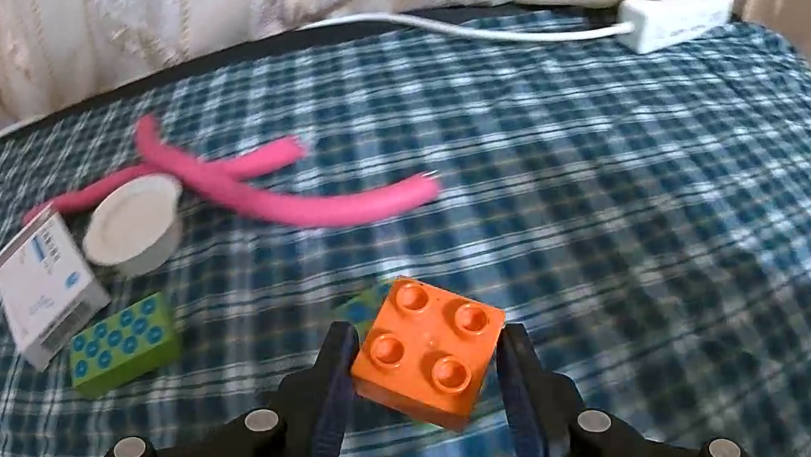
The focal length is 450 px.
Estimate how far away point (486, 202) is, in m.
0.237
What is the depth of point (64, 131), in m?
0.325
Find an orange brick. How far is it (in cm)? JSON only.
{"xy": [421, 363], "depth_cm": 10.5}
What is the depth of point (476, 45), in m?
0.363
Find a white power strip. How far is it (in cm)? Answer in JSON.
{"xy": [661, 23], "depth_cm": 34.3}
